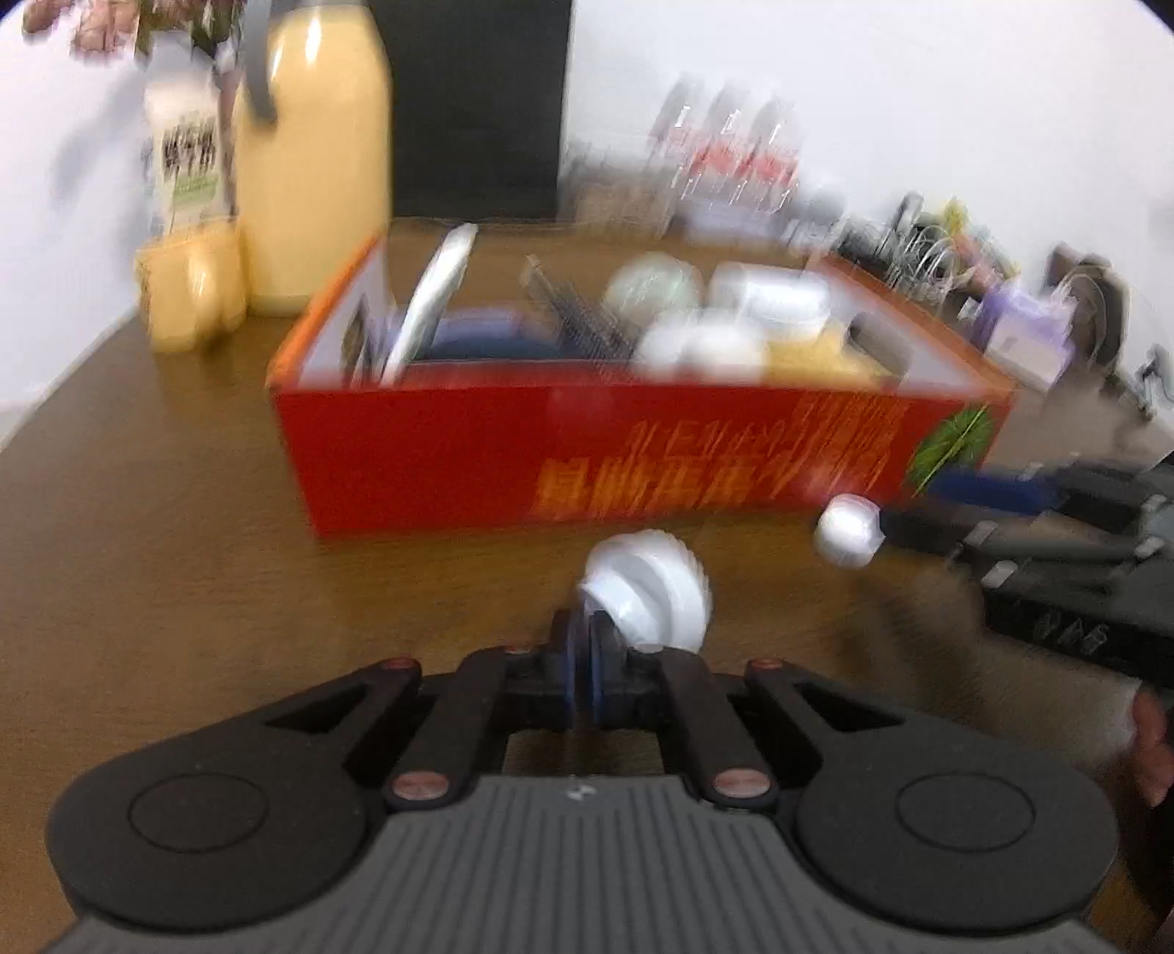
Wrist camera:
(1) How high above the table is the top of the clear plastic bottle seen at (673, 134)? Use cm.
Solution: 20.8cm.
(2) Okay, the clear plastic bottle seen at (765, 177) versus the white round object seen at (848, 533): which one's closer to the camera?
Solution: The white round object.
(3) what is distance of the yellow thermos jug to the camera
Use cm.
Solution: 29.9cm.
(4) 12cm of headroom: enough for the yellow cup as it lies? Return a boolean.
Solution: True
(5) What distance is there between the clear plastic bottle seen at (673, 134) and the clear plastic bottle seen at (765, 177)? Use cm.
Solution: 12.9cm.
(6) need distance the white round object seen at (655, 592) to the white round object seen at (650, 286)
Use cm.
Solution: 21.5cm.
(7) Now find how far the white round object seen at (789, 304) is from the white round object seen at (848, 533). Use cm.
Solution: 11.8cm.
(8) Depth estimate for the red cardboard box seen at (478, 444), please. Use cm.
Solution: 17.2cm.
